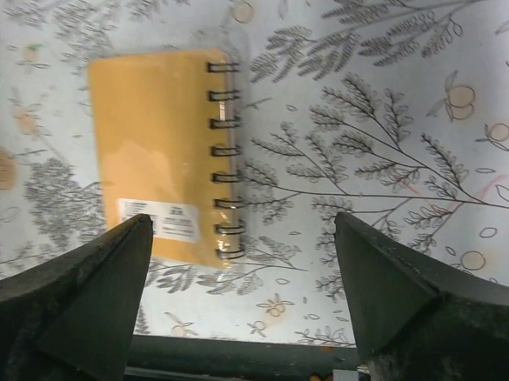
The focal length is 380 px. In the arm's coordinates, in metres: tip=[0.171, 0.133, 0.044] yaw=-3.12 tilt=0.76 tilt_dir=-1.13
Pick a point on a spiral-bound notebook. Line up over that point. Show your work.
Spiral-bound notebook: at (163, 94)
Going straight down, the gripper lands at: (272, 199)
Offset right in the image ≈ -0.051 m
Offset up in the image ≈ 0.050 m
Image right, in the arm's axes = (cos(yaw), sin(yaw)) = (cos(-3.12), sin(-3.12)) = (-1.000, -0.022)
Image up, in the arm's axes = (-sin(yaw), cos(yaw)) = (0.022, -1.000)
Move = offset right * image right + offset up * image up = -0.051 * (-1.000, -0.022) + 0.050 * (0.022, -1.000) = (0.052, -0.049) m
New position = tip + move = (0.171, 0.133) + (0.052, -0.049) = (0.223, 0.084) m
Length of the move = sqrt(0.052^2 + (-0.049)^2) = 0.071 m
Lined up to begin with (within 0.02 m)? 0.071 >= 0.02, so no
